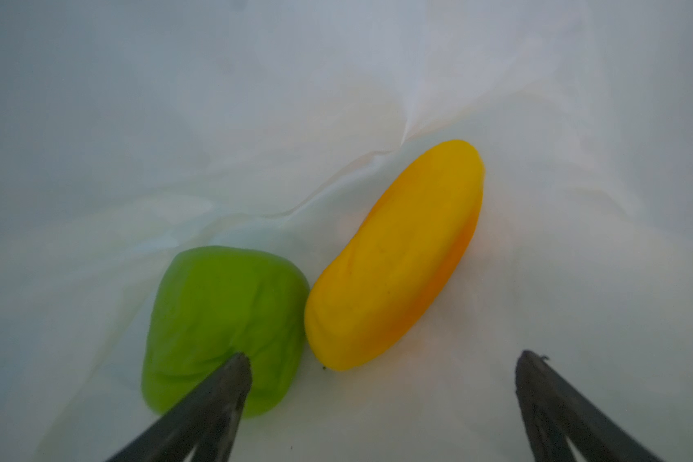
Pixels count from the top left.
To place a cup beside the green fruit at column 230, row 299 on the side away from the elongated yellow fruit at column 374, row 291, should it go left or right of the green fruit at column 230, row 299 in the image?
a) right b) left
b
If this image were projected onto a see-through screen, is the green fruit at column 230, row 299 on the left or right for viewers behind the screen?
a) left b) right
b
